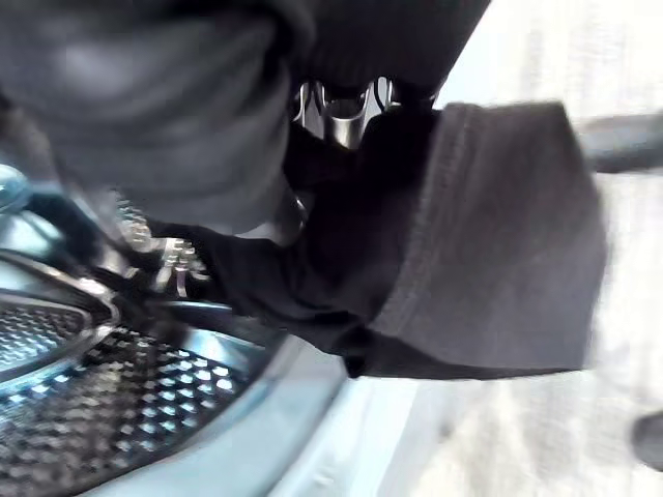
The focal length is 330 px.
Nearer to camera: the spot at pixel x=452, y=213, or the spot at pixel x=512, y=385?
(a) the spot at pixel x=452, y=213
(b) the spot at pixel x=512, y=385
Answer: (a)
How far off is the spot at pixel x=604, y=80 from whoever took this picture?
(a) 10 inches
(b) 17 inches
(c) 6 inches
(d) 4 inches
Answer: (b)
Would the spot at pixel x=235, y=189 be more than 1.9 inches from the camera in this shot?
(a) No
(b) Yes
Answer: (b)
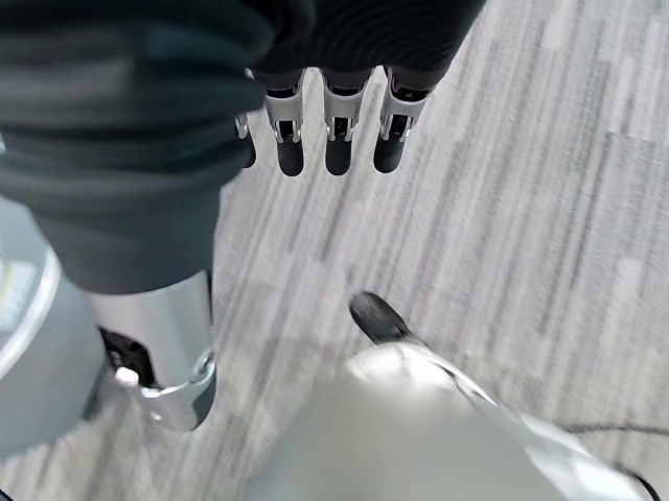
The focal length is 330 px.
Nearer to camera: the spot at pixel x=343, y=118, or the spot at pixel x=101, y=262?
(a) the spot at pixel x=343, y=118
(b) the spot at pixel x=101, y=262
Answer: (b)
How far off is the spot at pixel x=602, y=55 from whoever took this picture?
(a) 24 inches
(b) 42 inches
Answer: (a)
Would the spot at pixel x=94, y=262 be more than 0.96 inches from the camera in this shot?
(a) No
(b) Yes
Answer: (b)
